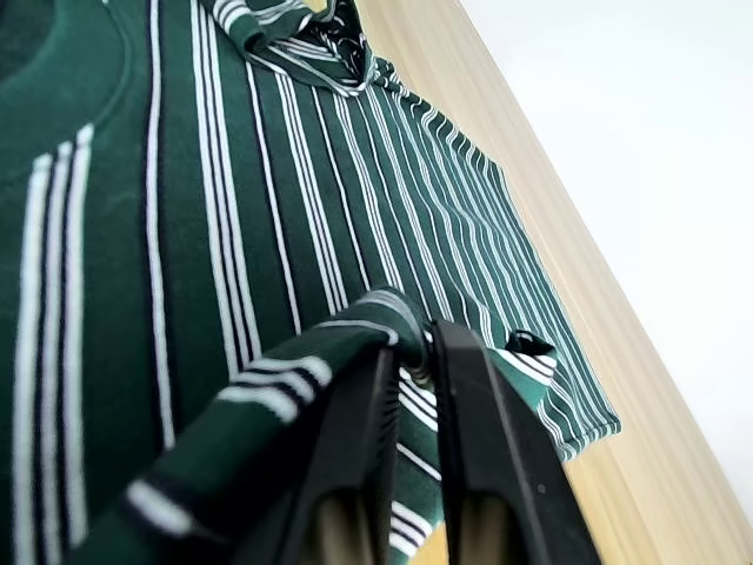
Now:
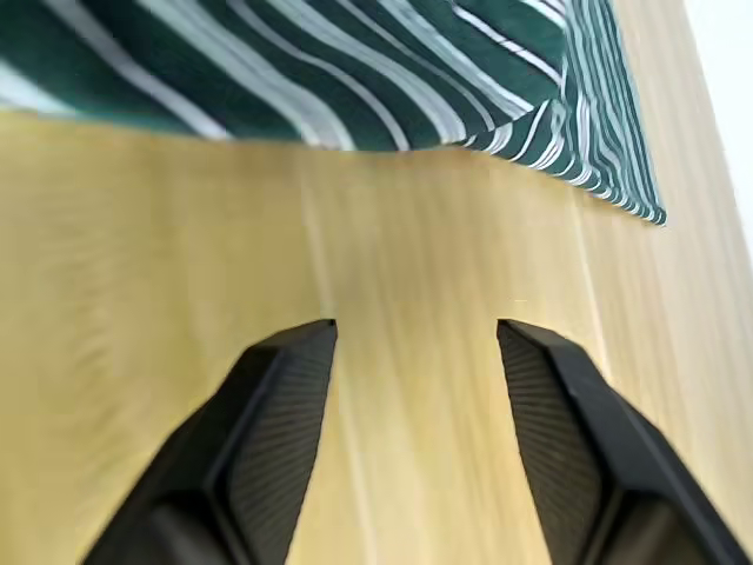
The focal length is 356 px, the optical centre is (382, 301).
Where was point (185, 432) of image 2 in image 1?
on the gripper
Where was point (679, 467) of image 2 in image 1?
on the gripper
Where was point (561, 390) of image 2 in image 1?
on the gripper
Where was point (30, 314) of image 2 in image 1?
out of view
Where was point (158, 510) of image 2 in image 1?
on the gripper
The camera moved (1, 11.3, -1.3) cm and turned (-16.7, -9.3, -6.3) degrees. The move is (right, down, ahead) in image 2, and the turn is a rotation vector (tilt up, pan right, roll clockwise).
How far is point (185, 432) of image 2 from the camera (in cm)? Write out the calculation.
Same point in image 1: it moves with the camera, so can't triangulate
Depth: about 5.9 cm
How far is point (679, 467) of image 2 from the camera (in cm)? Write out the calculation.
Same point in image 1: it moves with the camera, so can't triangulate
Depth: about 5.4 cm
